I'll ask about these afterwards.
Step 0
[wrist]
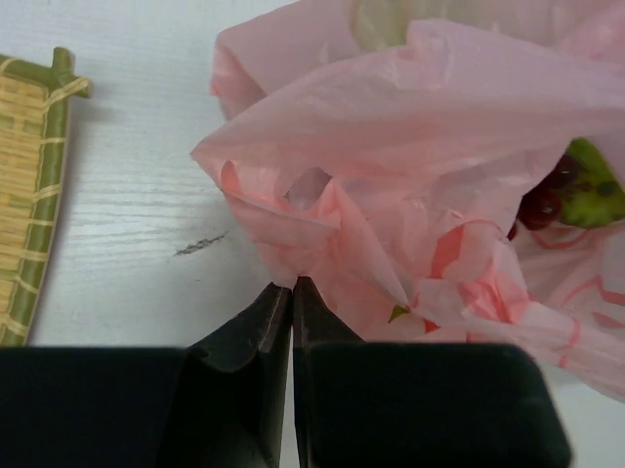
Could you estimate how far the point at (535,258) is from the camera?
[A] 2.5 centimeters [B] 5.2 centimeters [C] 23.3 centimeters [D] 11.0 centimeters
[C] 23.3 centimeters
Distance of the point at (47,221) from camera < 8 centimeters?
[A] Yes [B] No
[B] No
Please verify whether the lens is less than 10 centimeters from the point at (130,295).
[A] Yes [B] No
[B] No
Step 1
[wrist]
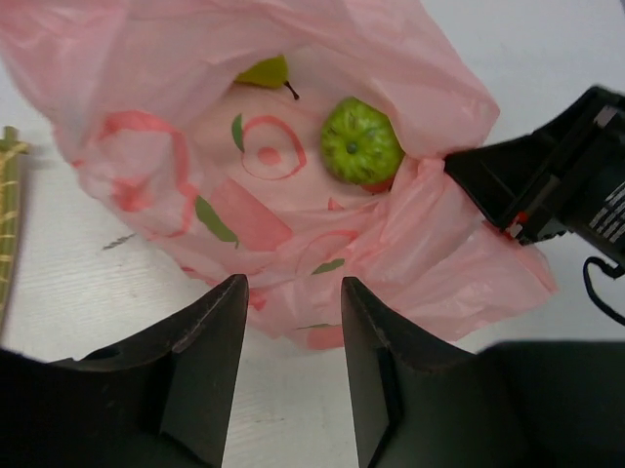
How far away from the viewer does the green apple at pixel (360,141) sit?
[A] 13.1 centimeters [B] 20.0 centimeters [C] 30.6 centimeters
[C] 30.6 centimeters
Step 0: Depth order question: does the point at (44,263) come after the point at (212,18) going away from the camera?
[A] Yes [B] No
[B] No
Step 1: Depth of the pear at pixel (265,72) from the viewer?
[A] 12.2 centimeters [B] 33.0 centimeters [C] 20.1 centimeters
[B] 33.0 centimeters
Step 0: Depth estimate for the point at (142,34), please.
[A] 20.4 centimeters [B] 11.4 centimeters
[A] 20.4 centimeters
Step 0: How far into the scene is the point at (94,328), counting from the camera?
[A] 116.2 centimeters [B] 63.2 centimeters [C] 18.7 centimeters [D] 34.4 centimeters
[C] 18.7 centimeters
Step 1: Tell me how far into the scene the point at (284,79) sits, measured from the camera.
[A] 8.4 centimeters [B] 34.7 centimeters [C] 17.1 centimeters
[B] 34.7 centimeters
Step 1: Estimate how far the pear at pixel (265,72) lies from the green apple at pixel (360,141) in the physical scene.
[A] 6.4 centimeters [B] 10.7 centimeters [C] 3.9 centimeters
[B] 10.7 centimeters
